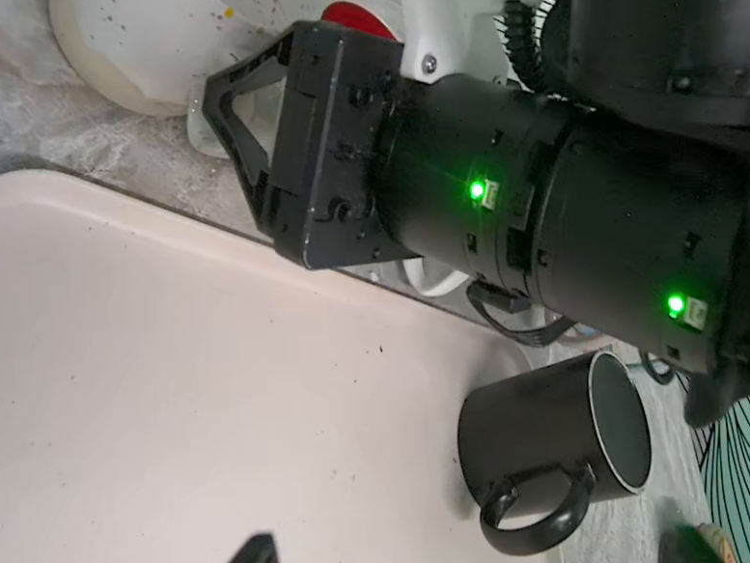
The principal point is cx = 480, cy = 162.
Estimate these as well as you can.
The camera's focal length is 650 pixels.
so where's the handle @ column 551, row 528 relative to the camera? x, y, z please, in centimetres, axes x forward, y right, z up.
(34.2, 4.3, -16.8)
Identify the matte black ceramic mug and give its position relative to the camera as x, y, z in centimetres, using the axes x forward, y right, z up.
(37.8, 4.7, -13.1)
